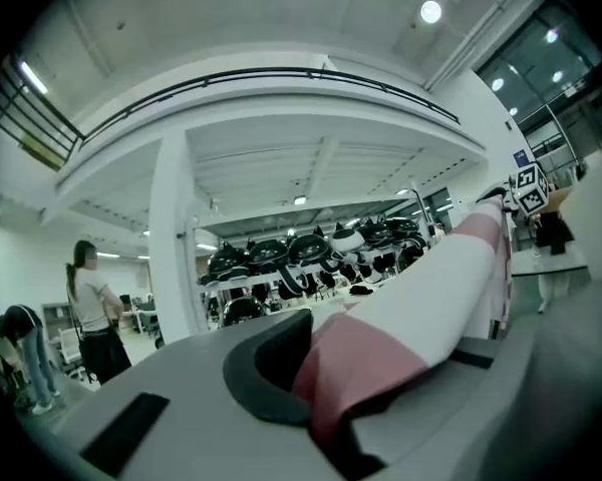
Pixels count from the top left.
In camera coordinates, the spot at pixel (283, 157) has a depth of 1.943 m.
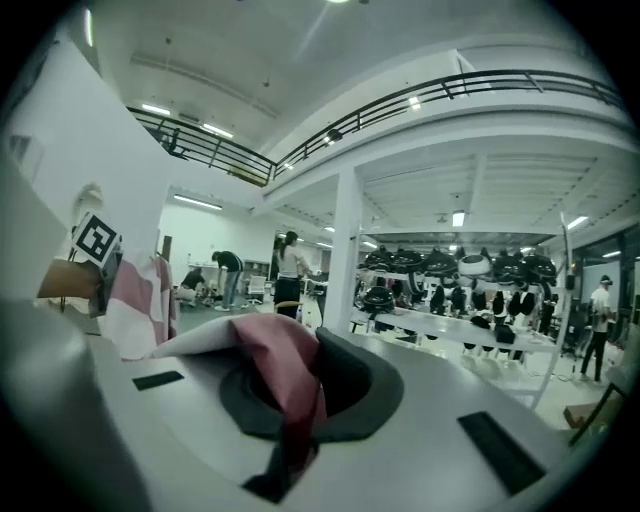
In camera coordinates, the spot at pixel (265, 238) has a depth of 5.010 m.
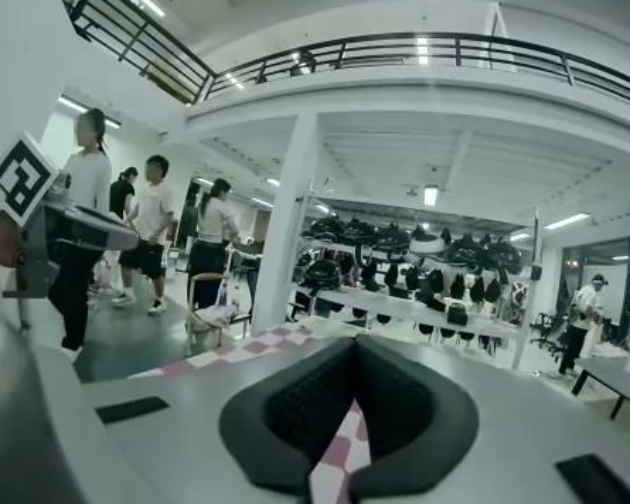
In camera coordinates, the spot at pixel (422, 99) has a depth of 1.377 m.
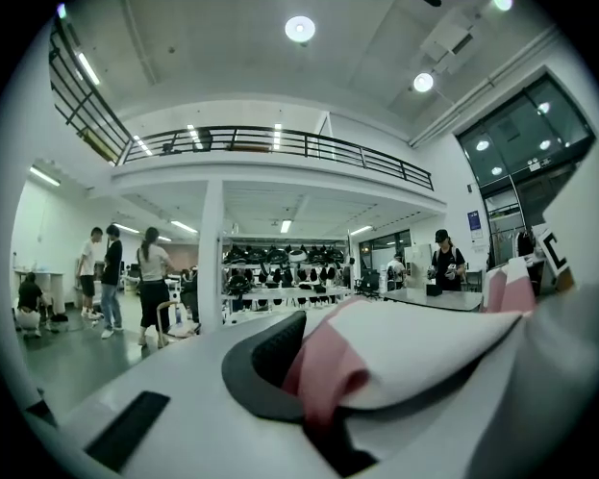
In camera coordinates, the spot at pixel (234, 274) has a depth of 2.410 m.
